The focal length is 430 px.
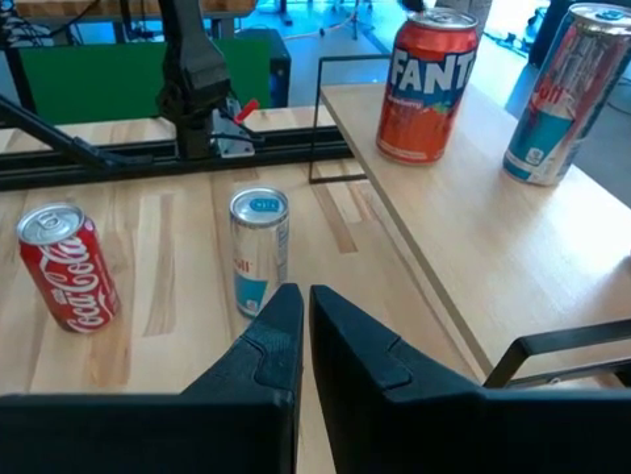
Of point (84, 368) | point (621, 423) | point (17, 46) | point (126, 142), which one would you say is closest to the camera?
point (621, 423)

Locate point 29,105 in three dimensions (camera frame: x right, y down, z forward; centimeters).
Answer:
(-102.9, -47.1, 143.6)

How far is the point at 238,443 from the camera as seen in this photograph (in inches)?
1.36

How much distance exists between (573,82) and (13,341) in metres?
0.534

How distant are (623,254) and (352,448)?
338 millimetres

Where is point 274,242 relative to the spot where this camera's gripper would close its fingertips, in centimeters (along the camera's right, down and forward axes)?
(-3.7, -1.3, 25.9)

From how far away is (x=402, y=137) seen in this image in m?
0.389

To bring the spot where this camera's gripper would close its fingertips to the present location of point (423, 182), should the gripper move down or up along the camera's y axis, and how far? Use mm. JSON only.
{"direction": "up", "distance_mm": 66}

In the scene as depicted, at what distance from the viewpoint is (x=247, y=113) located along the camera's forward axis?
2.329 feet

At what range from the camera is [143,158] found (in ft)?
1.978

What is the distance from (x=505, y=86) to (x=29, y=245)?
3369mm

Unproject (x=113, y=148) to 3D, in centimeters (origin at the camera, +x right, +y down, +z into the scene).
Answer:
(-30.8, -13.5, 62.4)

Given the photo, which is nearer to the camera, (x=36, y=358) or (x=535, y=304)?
(x=535, y=304)

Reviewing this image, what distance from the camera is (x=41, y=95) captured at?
1.424m

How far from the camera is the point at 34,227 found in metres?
0.339

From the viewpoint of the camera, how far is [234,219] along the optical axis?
358 millimetres

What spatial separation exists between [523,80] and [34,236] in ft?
11.540

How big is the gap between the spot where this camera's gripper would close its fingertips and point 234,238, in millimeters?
274

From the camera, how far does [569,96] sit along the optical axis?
33.6 centimetres

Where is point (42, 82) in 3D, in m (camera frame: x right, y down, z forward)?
(-0.955, -0.541, 1.400)

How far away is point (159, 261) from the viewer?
1.600ft

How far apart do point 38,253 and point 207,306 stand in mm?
172

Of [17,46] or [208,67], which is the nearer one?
[208,67]

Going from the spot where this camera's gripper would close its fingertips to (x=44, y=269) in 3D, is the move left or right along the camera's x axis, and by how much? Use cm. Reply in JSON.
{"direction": "left", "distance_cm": 22.7}

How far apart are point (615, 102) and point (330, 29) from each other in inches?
87.57

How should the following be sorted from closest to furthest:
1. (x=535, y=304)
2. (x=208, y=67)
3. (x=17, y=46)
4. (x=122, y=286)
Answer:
1. (x=535, y=304)
2. (x=122, y=286)
3. (x=208, y=67)
4. (x=17, y=46)

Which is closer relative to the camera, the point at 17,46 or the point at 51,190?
the point at 51,190
